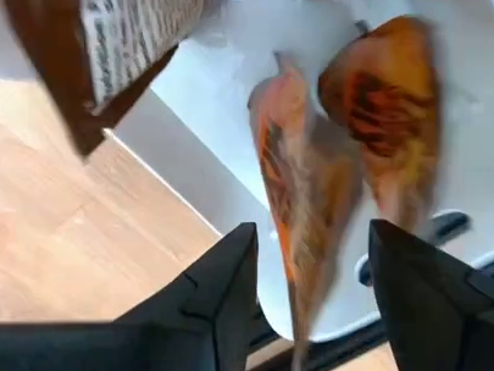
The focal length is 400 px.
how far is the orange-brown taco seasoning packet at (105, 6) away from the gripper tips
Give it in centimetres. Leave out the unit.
7.5
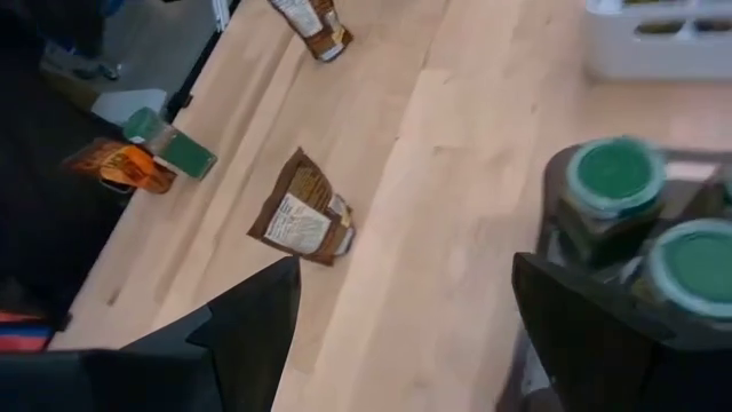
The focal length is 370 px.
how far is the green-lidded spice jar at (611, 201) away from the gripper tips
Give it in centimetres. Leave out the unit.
14.6
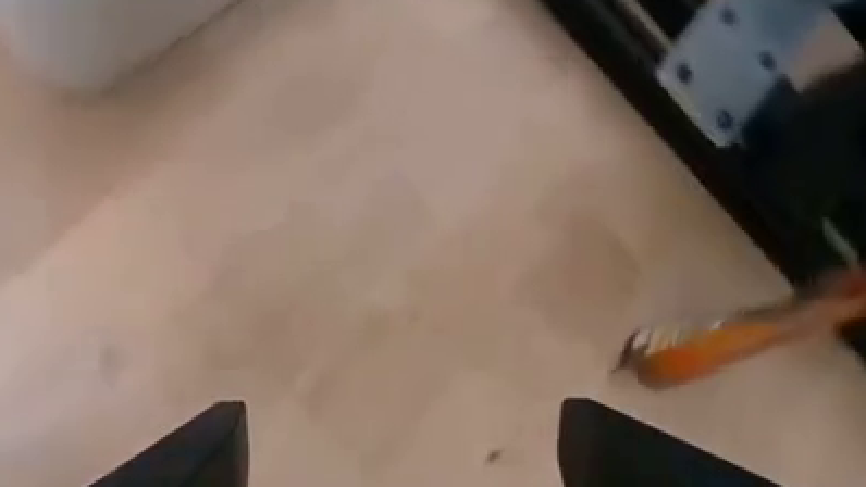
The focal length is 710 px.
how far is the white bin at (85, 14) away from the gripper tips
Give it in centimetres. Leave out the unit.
16.8
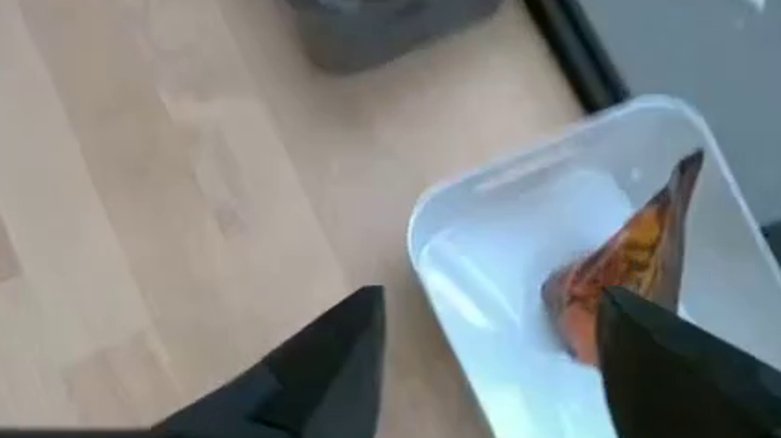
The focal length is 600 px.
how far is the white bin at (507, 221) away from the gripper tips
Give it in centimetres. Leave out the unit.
20.7
